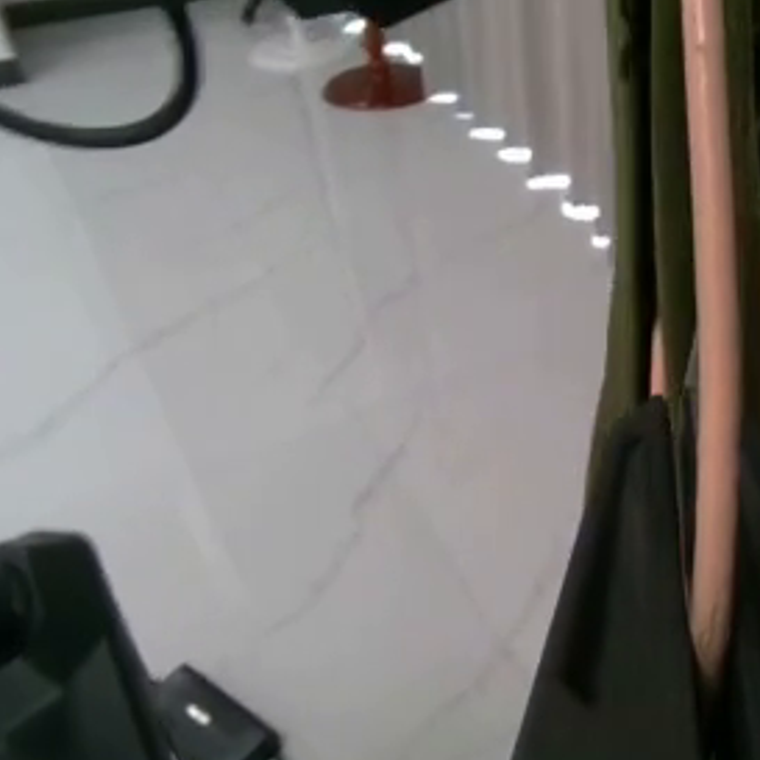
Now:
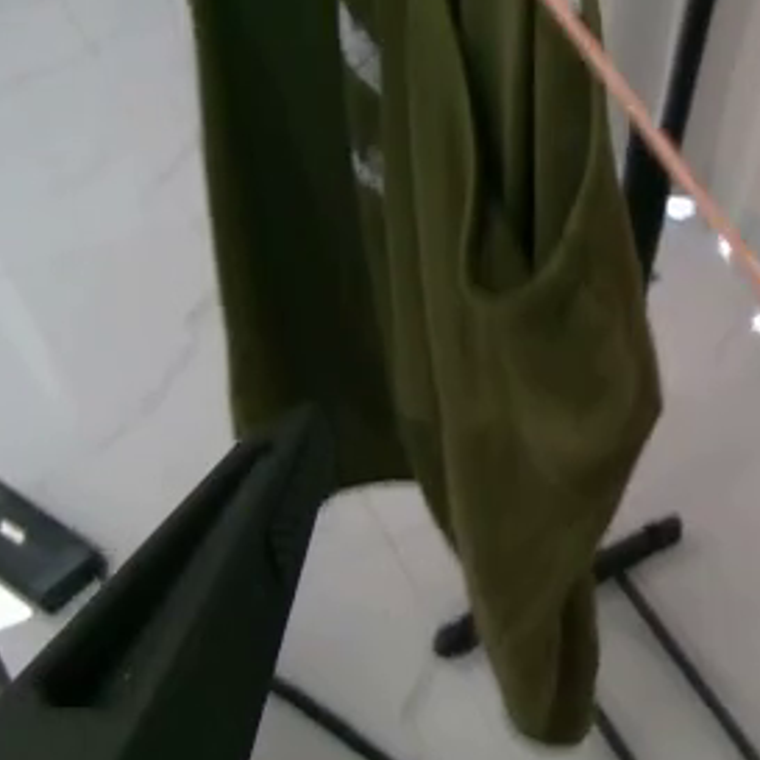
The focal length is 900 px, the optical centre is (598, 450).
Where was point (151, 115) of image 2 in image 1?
[319, 325]
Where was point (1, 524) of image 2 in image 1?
[189, 707]
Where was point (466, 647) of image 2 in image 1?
out of view
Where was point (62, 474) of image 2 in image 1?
[241, 659]
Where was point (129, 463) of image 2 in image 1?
[301, 646]
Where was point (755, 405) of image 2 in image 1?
out of view
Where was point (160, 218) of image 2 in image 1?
[327, 415]
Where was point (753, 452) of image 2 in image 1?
out of view
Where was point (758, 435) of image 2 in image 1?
out of view
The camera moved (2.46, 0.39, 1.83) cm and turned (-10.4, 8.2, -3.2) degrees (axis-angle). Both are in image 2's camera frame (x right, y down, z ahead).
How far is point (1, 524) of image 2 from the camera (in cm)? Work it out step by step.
Match in image 1: (189, 707)
Lens distortion: small
Corrected for the turn = (189, 707) rotated by (10.4, -8.2, 3.2) degrees = (29, 523)
Shift in x = 29 − 1 = 28 px
Pixels from centre = 29 − 598 = -569 px
Depth = (focal length × move right − pixels from centre × move ahead) / shift = (900 × 2.46 − (-569) × 1.83) / 28 = (2214 − (-1041.27)) / 28 = 3255.27 / 28 = 116.3 cm
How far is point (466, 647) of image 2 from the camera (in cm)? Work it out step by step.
Match in image 1: out of view, so can't triangulate
Depth by eye ≈ 115.9 cm
